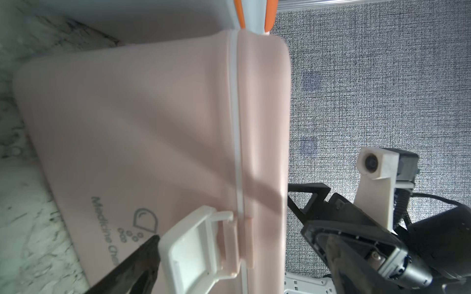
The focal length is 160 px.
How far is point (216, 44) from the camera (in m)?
0.078
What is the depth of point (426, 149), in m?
0.593
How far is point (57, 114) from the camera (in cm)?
10.2
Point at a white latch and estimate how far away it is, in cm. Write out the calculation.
Position in the image: (184, 242)
Endpoints: (159, 253), (237, 246)
Span in pixels = √((237 - 159)² + (253 - 246)²) = 78 px
True span ≈ 3.9 cm
Depth = focal length × true span / span in pixels = 160 × 3.9 / 78 = 8.0 cm
